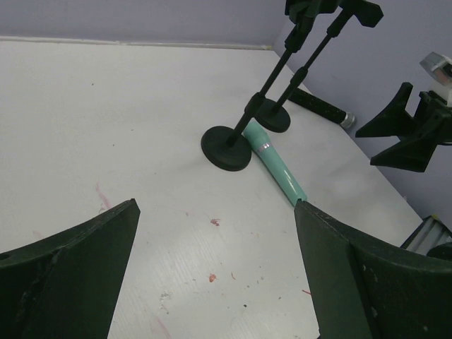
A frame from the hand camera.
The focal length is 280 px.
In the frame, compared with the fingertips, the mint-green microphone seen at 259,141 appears higher.
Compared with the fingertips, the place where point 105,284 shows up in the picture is lower.
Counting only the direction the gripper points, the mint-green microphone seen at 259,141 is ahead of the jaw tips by 0.34 metres.
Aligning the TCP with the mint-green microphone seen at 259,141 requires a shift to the right.
